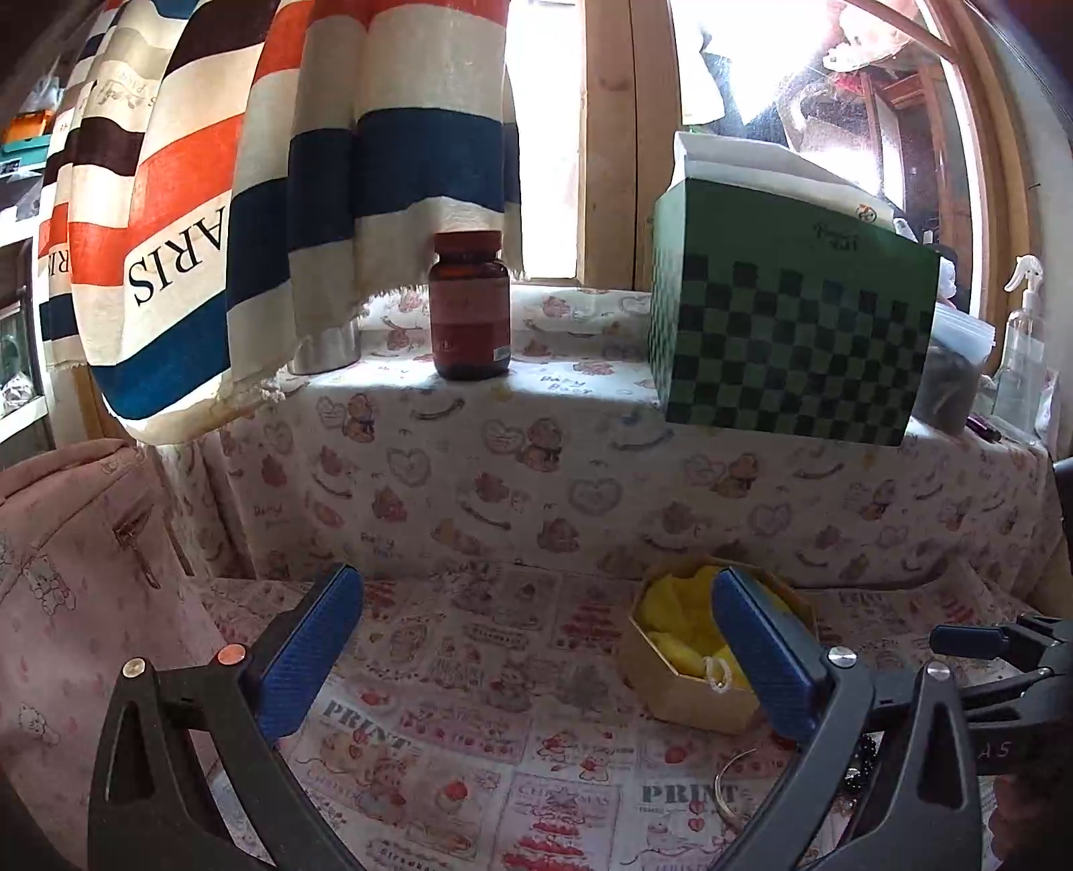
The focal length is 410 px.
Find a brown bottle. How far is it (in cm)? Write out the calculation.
Pixel: (470, 309)
Edges: (429, 306), (510, 305)
Size in pixels = √((510 − 429)² + (306 − 305)²) = 81 px
True size ≈ 5.4 cm
Depth = focal length × true size / size in pixels = 410 × 5.4 / 81 = 27.3 cm
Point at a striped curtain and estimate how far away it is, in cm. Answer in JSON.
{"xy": [282, 148], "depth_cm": 14.9}
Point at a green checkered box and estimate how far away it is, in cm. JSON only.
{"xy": [792, 322], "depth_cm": 17.8}
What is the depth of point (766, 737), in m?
0.164
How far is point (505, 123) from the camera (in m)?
0.232
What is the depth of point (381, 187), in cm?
18.4
